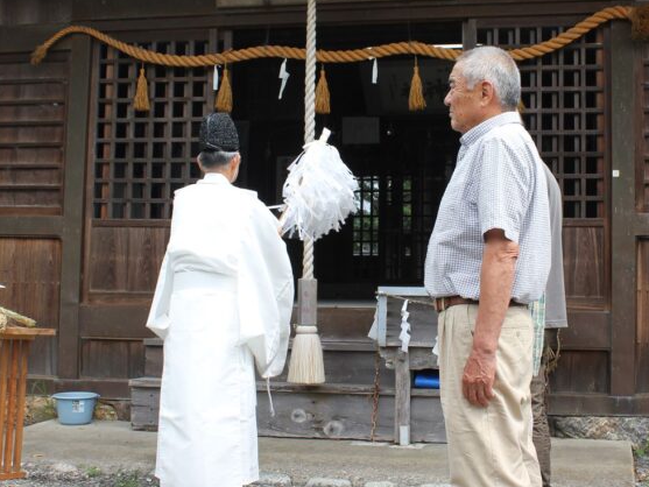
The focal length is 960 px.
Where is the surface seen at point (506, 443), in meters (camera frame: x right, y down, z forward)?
(0.53, 0.58, 2.81)

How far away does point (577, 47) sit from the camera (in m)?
6.10

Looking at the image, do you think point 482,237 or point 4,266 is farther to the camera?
point 4,266

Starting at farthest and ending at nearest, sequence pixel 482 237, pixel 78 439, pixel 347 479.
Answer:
pixel 78 439
pixel 347 479
pixel 482 237

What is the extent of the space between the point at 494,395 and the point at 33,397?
481 cm

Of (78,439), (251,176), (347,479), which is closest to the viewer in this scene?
(347,479)

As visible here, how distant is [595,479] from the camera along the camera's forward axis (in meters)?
4.97

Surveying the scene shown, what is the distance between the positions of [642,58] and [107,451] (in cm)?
405

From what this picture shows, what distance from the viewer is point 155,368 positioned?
20.6ft

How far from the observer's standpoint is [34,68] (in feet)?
22.7

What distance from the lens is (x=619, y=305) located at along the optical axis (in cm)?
593

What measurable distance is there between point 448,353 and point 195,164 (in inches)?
163

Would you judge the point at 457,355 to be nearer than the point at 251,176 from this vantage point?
Yes

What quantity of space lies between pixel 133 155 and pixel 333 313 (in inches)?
72.0

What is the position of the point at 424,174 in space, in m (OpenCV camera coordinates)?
(1.16, -0.80, 11.09)

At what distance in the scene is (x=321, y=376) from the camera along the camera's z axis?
5.55 metres

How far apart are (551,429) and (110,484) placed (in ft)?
8.84

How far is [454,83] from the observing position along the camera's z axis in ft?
9.97

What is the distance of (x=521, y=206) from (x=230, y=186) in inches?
90.0

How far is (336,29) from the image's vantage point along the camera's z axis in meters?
7.10

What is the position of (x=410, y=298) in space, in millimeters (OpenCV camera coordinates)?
(531, 339, 5916)

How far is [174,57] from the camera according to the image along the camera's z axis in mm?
6568
